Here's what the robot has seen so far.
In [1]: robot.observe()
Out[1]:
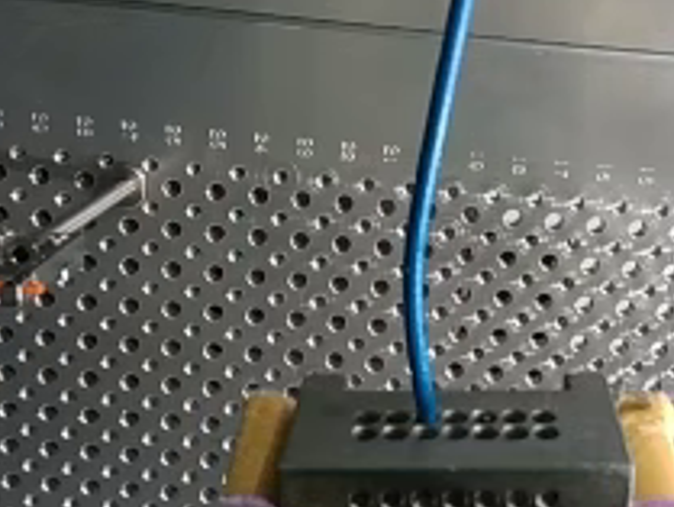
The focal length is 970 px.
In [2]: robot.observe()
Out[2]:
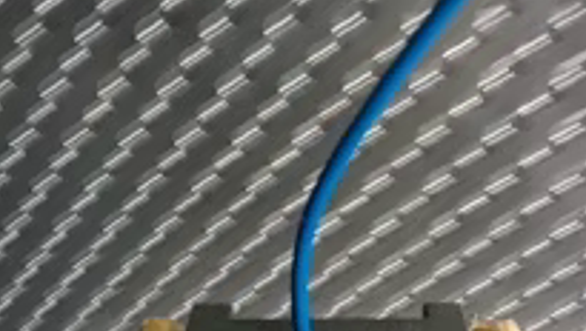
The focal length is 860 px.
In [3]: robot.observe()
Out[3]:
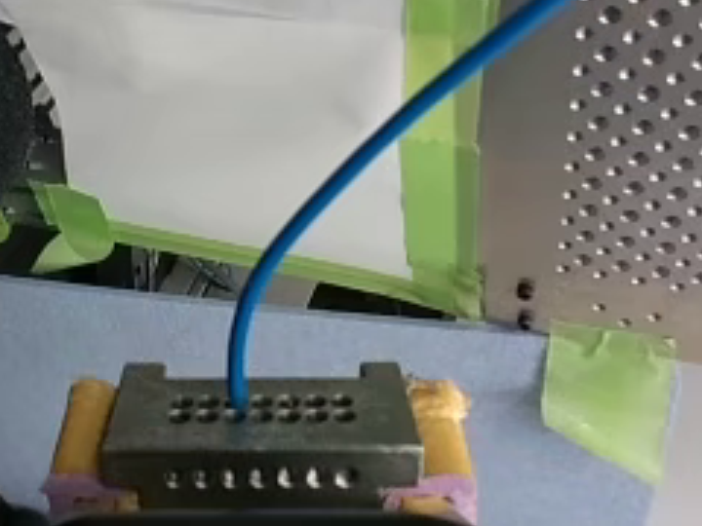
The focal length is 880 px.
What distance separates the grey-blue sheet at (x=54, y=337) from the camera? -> 68.9 cm
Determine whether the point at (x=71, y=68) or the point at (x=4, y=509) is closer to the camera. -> the point at (x=71, y=68)
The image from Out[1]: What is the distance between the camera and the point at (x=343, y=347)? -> 47.8 cm
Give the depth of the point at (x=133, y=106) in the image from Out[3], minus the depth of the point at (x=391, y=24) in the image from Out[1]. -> 12.0 cm
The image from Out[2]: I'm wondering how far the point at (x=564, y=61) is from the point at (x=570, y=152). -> 3.3 cm
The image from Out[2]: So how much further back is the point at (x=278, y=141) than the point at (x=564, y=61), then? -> 3.7 cm
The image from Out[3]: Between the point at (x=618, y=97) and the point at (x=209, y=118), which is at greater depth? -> the point at (x=209, y=118)
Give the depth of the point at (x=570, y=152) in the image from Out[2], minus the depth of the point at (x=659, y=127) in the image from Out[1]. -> -17.2 cm
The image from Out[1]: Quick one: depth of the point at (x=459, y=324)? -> 47.0 cm
